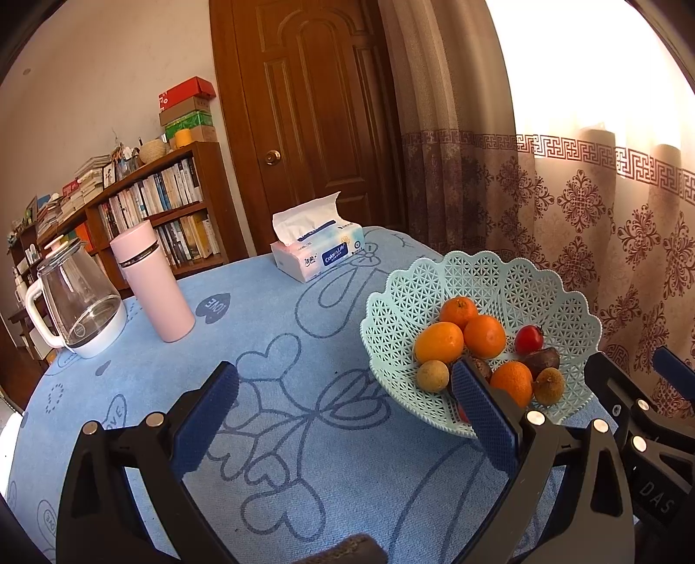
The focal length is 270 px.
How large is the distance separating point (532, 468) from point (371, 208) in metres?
1.300

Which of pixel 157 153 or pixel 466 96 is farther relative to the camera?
pixel 157 153

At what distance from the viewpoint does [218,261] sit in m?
1.106

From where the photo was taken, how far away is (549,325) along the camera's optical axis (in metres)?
0.207

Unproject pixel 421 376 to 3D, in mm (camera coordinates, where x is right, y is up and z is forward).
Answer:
(60, -70, 193)

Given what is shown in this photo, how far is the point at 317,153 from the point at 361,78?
0.431 metres

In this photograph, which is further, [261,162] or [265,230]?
[265,230]

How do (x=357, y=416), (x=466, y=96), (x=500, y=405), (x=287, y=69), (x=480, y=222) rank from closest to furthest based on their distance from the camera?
(x=500, y=405) < (x=357, y=416) < (x=466, y=96) < (x=480, y=222) < (x=287, y=69)

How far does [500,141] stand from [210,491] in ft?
3.225

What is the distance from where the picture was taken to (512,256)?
0.808 metres

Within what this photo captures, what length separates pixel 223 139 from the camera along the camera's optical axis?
3.444ft

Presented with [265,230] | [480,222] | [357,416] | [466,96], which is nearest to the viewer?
[357,416]

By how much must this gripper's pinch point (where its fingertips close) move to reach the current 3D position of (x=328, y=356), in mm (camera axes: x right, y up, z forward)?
(-16, -35, 127)

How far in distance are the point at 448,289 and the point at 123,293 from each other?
1.684 meters

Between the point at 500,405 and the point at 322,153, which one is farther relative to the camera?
the point at 322,153

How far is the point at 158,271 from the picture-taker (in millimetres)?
279

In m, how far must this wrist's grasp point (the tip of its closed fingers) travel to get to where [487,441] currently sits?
0.080

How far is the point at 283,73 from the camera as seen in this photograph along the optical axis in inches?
36.19

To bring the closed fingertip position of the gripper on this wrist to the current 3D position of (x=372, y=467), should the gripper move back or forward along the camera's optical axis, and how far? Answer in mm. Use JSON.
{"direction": "forward", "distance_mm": 25}

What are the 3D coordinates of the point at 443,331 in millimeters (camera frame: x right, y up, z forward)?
(82, -38, 210)

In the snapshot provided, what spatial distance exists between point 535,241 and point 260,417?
2.131 ft

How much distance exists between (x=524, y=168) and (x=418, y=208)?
0.484 meters

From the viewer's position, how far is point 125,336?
12.98 inches

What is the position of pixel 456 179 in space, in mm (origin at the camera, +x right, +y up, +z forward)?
(361, 346, 764)

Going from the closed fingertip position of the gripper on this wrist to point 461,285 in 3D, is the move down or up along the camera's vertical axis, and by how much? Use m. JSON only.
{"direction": "up", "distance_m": 0.036}

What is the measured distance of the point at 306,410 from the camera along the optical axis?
206mm

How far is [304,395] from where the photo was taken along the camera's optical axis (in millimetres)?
221
